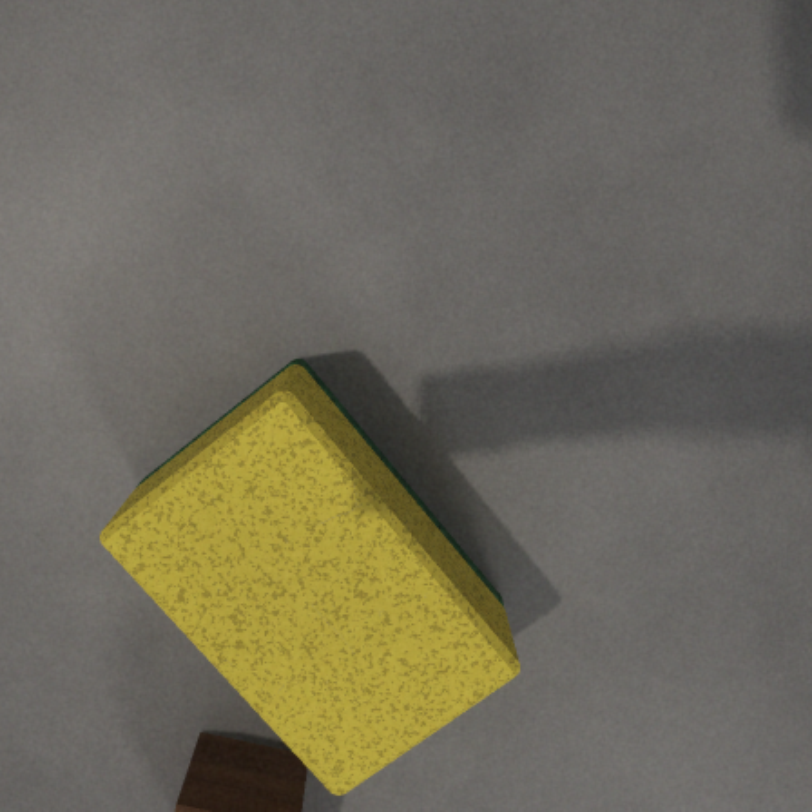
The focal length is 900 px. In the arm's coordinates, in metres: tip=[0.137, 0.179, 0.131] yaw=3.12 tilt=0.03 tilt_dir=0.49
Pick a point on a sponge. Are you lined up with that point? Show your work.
Sponge: pixel (316, 580)
Spot straight below the gripper: (417, 437)
Error right in the image ≈ -0.025 m
Error up in the image ≈ -0.022 m
Image right, in the arm's axes = (cos(yaw), sin(yaw)) = (cos(3.12), sin(3.12)) = (-1.000, 0.022)
Image up, in the arm's axes = (-sin(yaw), cos(yaw)) = (-0.022, -1.000)
Move = error right × image right + error up × image up = -0.025 × (-1.000, 0.022) + (-0.022) × (-0.022, -1.000) = (0.025, 0.021) m
Goal = tip + move = (0.137, 0.179) + (0.025, 0.021) = (0.162, 0.200) m
Distance to move = √(0.025² + 0.021²) = 0.033 m
Lined up (within 0.02 m)? 0.033 ≥ 0.02, so no
